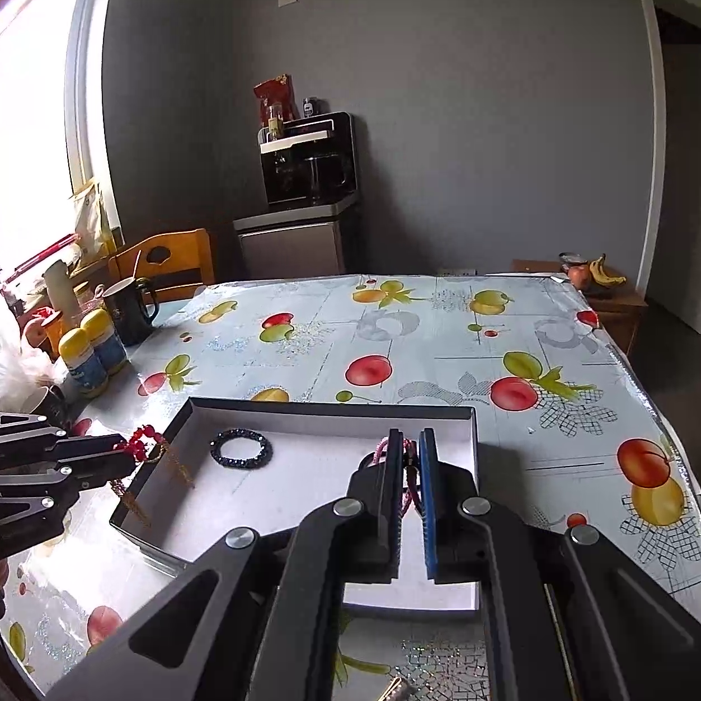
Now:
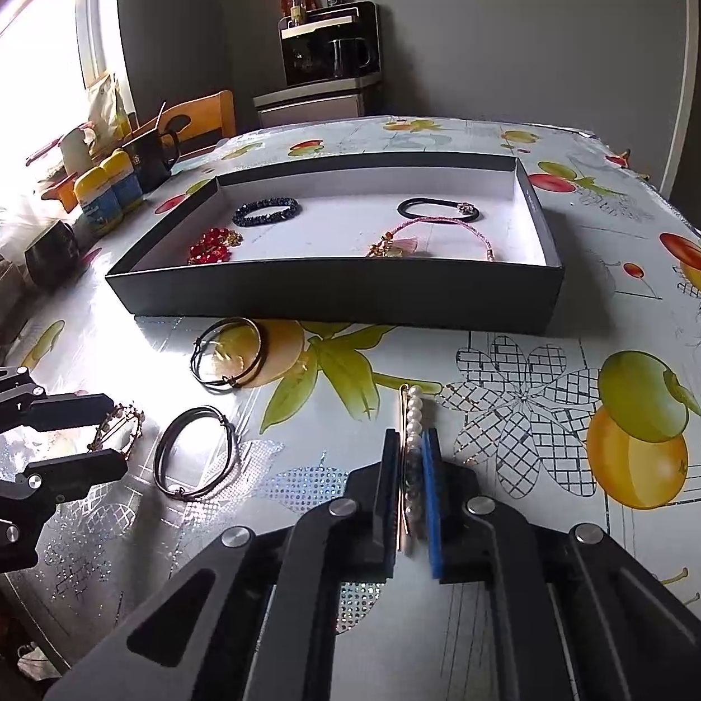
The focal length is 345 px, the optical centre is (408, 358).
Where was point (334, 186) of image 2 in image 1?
[301, 427]
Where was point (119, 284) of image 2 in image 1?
[124, 533]
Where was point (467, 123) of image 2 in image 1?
[438, 283]
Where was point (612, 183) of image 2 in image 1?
[579, 370]
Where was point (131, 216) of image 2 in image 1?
[116, 380]
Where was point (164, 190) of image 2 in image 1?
[146, 352]
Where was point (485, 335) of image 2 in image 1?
[426, 626]
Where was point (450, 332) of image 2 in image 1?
[399, 623]
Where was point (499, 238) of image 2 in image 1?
hidden
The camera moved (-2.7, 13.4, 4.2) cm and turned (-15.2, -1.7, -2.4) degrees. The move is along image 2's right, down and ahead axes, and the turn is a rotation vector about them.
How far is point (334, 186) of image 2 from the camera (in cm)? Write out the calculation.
Match in image 1: (301, 427)
Lens distortion: too large to triangulate
Estimated depth ≈ 28.2 cm
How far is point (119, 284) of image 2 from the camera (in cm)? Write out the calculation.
Match in image 1: (124, 533)
Lens distortion: too large to triangulate
Estimated depth ≈ 17.7 cm
